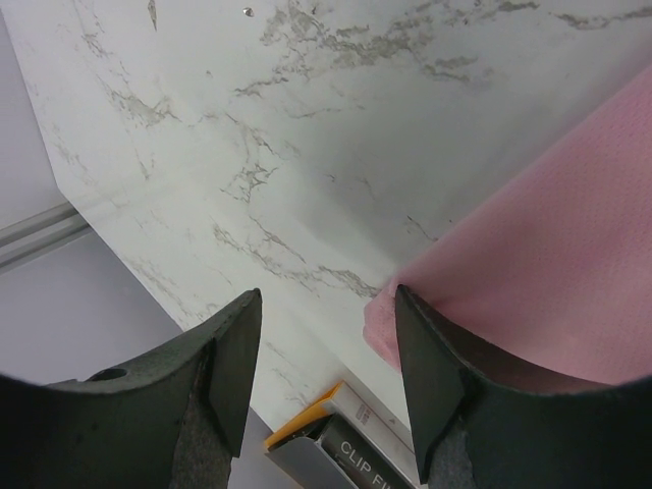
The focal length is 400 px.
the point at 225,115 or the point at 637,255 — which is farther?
the point at 225,115

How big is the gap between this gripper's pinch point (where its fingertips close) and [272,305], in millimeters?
92

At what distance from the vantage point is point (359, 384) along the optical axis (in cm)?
21.5

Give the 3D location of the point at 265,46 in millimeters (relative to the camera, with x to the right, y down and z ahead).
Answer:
(-23, -69, 137)

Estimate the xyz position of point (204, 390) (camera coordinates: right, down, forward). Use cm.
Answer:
(-2.6, 3.0, 8.2)

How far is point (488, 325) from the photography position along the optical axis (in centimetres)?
13.2

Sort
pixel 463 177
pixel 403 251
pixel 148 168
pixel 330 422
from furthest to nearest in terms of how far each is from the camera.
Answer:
1. pixel 148 168
2. pixel 330 422
3. pixel 403 251
4. pixel 463 177

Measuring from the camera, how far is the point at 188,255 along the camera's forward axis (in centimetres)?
27.8

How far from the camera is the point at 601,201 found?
0.091 meters

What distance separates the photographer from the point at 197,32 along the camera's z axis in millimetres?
156

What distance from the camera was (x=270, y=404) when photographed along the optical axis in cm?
33.0

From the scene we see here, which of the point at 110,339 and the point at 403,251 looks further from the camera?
the point at 110,339

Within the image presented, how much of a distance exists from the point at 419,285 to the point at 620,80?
0.083 m

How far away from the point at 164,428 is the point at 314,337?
0.160 metres

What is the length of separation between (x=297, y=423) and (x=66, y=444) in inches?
10.50

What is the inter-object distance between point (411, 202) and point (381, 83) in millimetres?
38

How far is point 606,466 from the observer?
4.0cm

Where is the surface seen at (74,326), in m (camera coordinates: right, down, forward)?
(-0.265, 0.083, 0.408)

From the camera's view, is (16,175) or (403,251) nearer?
(403,251)

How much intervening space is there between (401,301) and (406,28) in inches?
3.21

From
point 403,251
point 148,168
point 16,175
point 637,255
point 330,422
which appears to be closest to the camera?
point 637,255

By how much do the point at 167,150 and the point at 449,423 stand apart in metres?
0.202

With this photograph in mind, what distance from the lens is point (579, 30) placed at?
8.1 cm

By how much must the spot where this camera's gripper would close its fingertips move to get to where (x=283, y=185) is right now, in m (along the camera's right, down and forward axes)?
(-0.019, -0.044, 0.021)

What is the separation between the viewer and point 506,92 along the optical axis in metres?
0.096

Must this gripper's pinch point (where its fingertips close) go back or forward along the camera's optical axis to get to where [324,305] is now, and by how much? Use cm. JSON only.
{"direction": "forward", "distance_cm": 4.8}

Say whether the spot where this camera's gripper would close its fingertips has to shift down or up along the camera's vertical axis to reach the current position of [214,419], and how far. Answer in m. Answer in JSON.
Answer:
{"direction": "down", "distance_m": 0.020}
